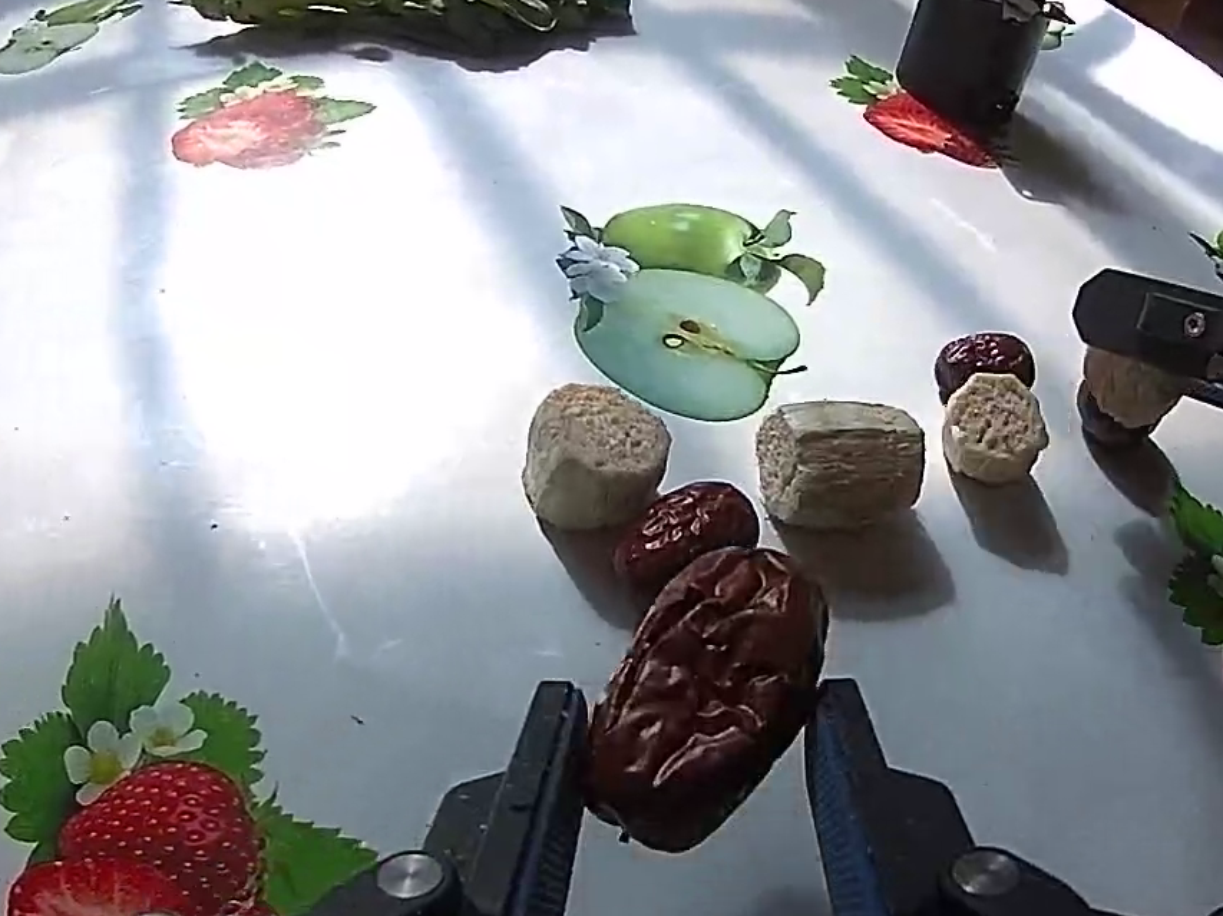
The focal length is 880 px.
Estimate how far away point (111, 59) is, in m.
0.292
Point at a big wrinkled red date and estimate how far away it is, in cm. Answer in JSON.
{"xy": [710, 695], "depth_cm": 11.4}
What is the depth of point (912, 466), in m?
0.183
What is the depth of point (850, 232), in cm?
27.2
